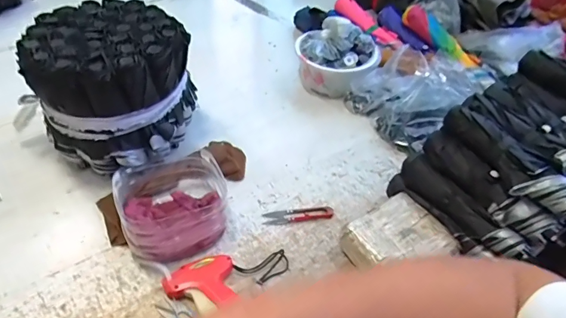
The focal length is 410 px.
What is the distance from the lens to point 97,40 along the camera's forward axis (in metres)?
0.646

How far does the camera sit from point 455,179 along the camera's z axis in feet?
2.055

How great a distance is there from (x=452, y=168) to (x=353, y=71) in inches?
12.96

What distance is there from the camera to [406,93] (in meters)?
0.870

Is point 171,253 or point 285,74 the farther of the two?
point 285,74

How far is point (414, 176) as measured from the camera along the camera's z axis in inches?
26.68

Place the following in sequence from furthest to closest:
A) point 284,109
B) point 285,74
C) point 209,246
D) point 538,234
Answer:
point 285,74
point 284,109
point 209,246
point 538,234

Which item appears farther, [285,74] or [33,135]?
[285,74]

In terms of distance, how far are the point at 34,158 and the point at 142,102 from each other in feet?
0.984

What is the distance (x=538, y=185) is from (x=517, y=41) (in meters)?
0.512

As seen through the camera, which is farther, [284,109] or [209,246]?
[284,109]

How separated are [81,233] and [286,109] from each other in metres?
0.475

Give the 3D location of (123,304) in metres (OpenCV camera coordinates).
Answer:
(-0.222, 0.203, 0.572)

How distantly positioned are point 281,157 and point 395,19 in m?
0.526

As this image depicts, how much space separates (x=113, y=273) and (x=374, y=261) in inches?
14.97

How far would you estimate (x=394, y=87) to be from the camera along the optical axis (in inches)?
35.03

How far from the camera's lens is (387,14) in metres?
1.082

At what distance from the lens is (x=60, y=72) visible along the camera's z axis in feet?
1.919

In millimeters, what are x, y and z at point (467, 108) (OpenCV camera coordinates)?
(285, -78, 635)

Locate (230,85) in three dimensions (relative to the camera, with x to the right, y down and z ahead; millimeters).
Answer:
(-129, -183, 1016)

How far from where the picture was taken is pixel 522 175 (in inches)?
21.28

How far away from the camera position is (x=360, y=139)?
2.746 feet

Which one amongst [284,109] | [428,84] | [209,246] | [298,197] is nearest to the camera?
[209,246]
